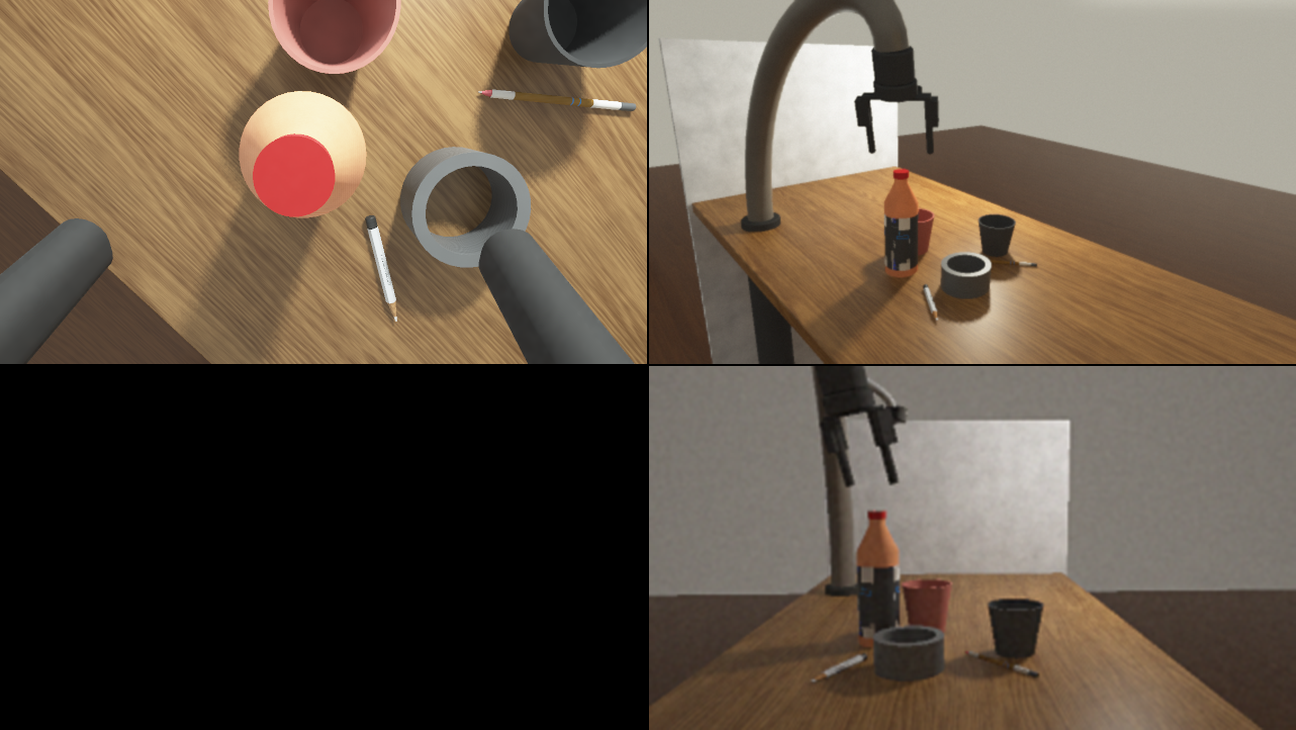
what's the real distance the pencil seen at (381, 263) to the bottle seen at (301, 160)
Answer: 0.249 m.
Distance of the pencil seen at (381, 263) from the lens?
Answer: 0.363 m.
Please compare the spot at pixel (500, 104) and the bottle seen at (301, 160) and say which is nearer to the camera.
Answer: The bottle seen at (301, 160).
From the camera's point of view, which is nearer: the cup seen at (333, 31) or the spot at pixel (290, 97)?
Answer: The spot at pixel (290, 97).
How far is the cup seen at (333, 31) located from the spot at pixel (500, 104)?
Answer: 0.163 m.
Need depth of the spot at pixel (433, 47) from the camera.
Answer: 0.336 m.
